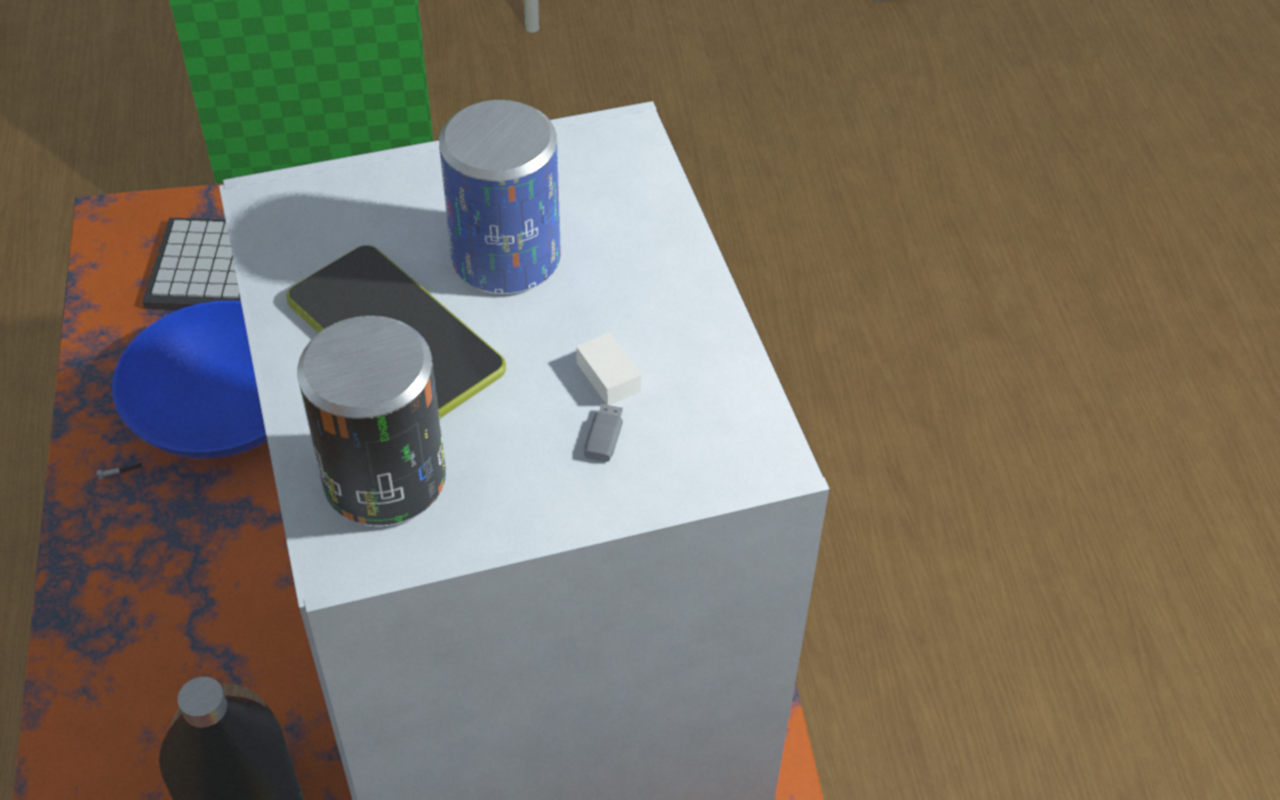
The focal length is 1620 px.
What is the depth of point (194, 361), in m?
1.69
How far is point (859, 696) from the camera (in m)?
2.32
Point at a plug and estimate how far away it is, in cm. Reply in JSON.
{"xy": [604, 433], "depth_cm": 99.3}
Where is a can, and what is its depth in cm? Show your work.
Position in the image: (373, 419)
Endpoints: (353, 318), (400, 522)
Size in pixels = √((400 − 353)² + (522 − 318)²) = 209 px
Real size ≈ 12.4 cm
Depth = focal length × real size / size in pixels = 1620 × 12.4 / 209 = 96.1 cm
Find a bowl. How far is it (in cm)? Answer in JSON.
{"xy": [192, 384], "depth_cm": 167.4}
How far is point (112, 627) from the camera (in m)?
1.49
